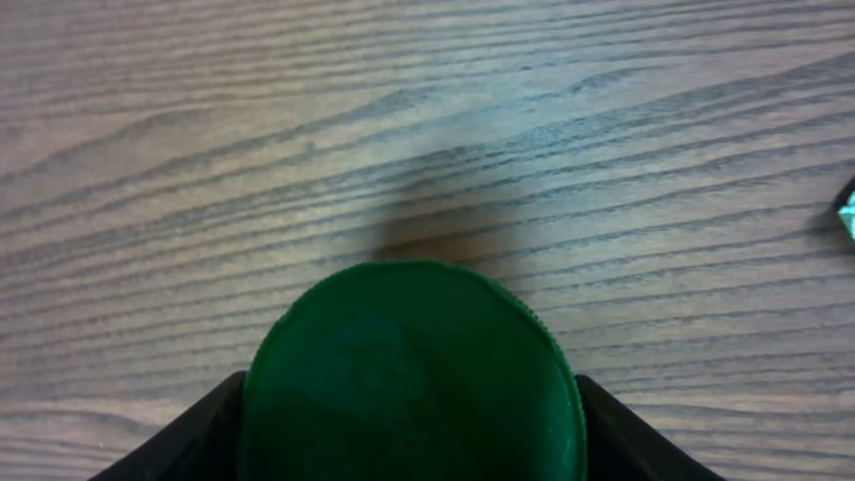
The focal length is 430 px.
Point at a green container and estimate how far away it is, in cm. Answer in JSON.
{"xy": [410, 386], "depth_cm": 7.2}
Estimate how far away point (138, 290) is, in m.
0.180
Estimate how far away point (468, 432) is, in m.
0.070
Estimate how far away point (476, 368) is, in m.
0.073
